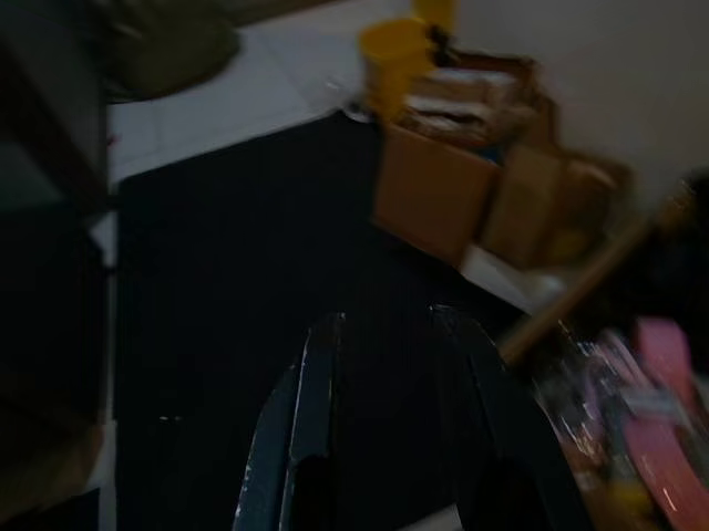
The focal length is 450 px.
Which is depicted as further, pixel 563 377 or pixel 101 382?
pixel 101 382

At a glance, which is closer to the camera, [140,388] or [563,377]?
[563,377]

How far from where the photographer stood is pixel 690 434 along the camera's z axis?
16.36 inches

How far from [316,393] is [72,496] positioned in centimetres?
90.4

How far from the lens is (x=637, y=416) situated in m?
0.438

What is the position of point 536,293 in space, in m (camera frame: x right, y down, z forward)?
(0.329, 0.054, 0.812)

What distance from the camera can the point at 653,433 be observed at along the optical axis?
428 millimetres

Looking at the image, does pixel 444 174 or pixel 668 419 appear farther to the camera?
pixel 444 174

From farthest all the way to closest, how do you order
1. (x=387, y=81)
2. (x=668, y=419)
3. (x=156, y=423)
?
(x=387, y=81) > (x=156, y=423) > (x=668, y=419)

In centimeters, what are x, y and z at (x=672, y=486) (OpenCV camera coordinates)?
(27.9, 19.4, 39.5)

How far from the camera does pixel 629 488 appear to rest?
41.5 centimetres

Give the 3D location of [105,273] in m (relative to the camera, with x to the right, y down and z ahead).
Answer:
(-0.605, 0.024, 1.100)

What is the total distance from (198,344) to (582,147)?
86.4cm

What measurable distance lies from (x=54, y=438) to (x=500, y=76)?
3.560ft

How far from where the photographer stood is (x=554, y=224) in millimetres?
779

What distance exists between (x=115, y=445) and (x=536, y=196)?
86.1cm

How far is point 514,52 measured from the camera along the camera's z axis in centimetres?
92.8

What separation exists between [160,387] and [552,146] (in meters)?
0.903

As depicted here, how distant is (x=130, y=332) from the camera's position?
3.173 feet

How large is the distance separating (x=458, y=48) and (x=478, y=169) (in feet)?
1.192

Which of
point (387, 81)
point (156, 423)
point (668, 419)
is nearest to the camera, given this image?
point (668, 419)

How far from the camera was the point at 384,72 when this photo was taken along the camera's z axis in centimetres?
123.4

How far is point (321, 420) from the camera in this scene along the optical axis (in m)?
0.073
